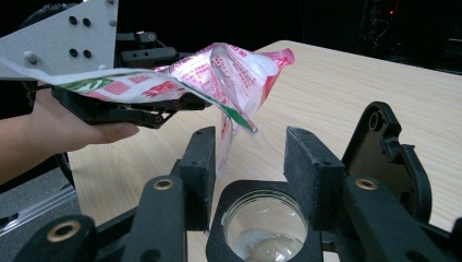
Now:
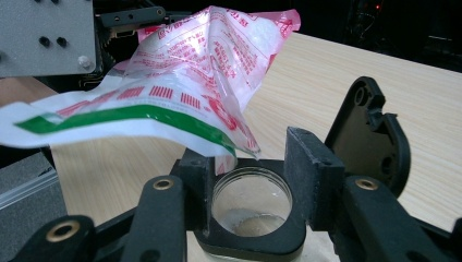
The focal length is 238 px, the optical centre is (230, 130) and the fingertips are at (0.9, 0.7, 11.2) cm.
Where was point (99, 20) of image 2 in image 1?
[120, 56]
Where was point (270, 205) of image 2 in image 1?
[286, 226]
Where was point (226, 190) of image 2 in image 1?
[241, 212]
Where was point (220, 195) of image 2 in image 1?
[235, 218]
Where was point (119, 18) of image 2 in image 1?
[136, 55]
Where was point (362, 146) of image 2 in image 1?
[378, 175]
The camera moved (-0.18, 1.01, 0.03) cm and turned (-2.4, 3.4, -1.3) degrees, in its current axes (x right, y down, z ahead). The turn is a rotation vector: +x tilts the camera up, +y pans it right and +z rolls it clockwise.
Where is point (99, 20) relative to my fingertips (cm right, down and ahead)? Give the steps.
Match in image 1: (120, 56)
Lens distortion: too large to triangulate
Depth ≈ 17.0 cm
Right of the camera ≈ -9.5 cm
Down from the camera ≈ -8.0 cm
From the fingertips = (right, down, depth) − fingertips = (-9.5, -8.0, 17.0) − (0.9, 0.7, 11.2) = (-10.4, -8.7, 5.8) cm
Between the fingers? no
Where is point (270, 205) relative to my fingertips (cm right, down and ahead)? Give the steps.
Match in image 1: (286, 226)
Lens distortion: small
Without the rotation = (286, 226) rotated by (2.4, -3.4, 1.3) degrees = (269, 215)
Parallax in y = 215 − 205 = 10 px
Pixels from centre = 215 − 130 = 85 px
Depth = (focal length × move down − pixels from centre × move ahead) / parallax = (238 × 1.01 − 85 × 0.03) / 10 = (240.38 − 2.55) / 10 = 237.83 / 10 = 23.8 cm
Right of the camera = (x − centre x) × depth / focal length = (270 − 230) × 23.8 / 238 = 4.0 cm
Down from the camera = (y − centre y) × depth / focal length = (205 − 130) × 23.8 / 238 = 7.5 cm
From the fingertips = (right, down, depth) − fingertips = (4.0, 7.5, 23.8) − (0.9, 0.7, 11.2) = (3.1, 6.8, 12.6) cm
Between the fingers? no
